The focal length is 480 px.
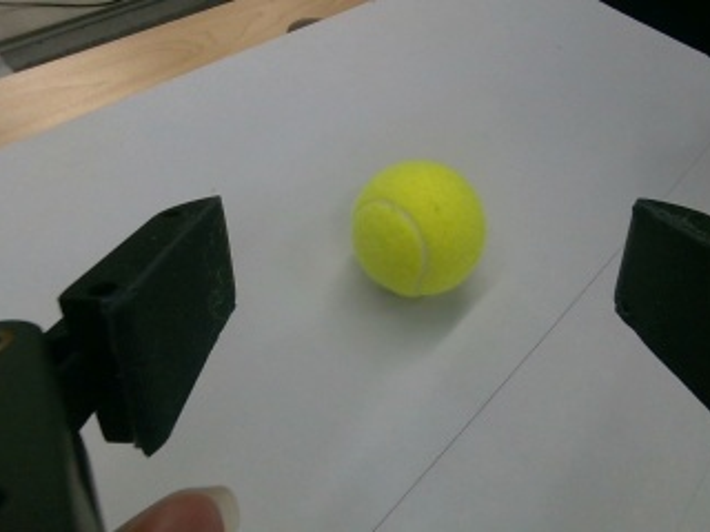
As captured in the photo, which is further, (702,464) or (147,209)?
(147,209)

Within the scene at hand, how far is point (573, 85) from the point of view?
0.380 m

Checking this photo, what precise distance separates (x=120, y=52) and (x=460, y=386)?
378mm

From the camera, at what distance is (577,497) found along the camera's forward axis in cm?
19.9

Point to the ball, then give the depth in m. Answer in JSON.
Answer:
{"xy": [420, 229], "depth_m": 0.209}

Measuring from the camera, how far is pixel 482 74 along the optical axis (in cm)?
37.9

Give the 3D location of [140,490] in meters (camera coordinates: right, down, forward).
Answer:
(-0.084, 0.089, 0.196)

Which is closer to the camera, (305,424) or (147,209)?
(305,424)

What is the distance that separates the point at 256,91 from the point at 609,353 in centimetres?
28.4

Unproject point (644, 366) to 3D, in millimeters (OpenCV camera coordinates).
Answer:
(150, 52, 236)

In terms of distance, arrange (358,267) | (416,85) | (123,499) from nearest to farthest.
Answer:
(123,499) → (358,267) → (416,85)

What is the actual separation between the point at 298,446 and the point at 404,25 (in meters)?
0.359

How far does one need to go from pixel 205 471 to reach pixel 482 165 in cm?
23.9

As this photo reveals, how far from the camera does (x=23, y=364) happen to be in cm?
6.5

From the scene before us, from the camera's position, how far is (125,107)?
33.1 cm

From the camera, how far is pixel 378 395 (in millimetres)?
222

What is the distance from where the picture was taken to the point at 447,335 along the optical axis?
241 millimetres

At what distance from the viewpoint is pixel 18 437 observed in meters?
0.054
